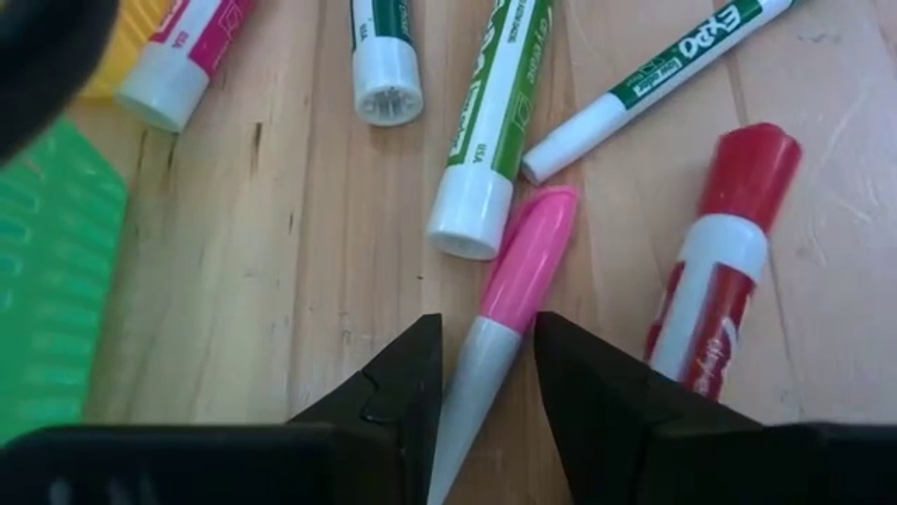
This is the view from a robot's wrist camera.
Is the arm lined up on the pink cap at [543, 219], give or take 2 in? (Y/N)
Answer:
Y.
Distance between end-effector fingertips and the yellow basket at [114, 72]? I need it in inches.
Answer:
5.1 in.
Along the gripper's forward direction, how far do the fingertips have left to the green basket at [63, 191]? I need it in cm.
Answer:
0.7 cm.
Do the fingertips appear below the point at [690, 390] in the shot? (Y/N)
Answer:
N.
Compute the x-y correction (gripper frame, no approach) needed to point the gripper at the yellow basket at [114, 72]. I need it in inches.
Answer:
4.2 in to the left; 2.4 in up.
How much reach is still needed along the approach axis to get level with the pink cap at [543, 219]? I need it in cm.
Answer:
1.1 cm.
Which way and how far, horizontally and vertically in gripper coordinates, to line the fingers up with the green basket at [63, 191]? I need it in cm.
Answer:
10.1 cm to the left; 3.4 cm up.
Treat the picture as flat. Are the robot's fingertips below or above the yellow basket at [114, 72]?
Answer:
Below.
